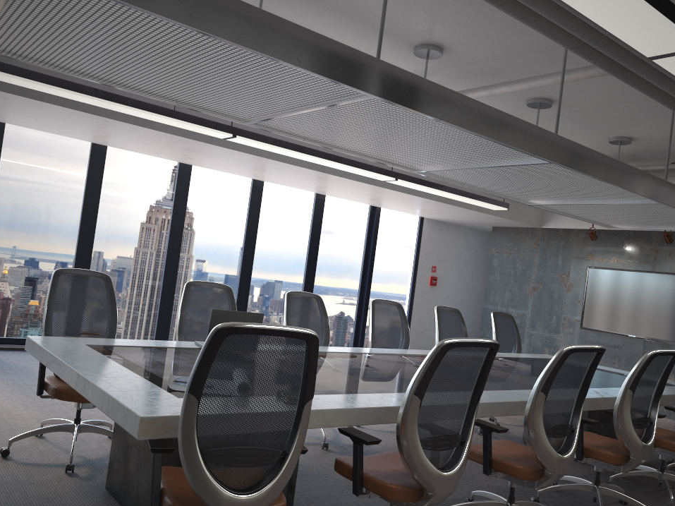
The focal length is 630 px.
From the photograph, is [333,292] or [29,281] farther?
[333,292]

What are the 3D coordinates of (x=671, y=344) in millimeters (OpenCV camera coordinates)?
(4467, 1218, 8340)

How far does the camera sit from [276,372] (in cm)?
232

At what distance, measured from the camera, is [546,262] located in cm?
1013

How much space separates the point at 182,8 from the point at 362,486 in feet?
7.31

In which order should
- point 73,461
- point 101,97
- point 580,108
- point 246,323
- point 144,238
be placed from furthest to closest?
1. point 144,238
2. point 580,108
3. point 101,97
4. point 73,461
5. point 246,323

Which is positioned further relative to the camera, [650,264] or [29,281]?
[650,264]

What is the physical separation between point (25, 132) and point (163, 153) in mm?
1554

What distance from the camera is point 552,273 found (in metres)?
10.0

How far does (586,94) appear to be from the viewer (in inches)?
233

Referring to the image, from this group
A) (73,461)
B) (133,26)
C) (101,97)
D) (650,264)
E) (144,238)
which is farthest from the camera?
(650,264)

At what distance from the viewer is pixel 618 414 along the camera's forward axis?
3.90 metres

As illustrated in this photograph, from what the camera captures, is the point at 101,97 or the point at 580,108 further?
the point at 580,108

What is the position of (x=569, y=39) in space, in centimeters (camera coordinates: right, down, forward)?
(128, -118, 345)

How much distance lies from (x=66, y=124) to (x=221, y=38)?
179 inches

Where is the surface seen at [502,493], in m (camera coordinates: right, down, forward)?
(1.14, 1.67, 4.33)

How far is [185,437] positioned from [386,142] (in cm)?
274

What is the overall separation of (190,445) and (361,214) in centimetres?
842

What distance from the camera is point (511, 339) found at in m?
7.22

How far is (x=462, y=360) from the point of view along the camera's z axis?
2.87 metres

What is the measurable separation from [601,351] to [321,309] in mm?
2714

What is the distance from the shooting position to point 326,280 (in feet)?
33.1

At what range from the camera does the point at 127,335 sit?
8.15 meters
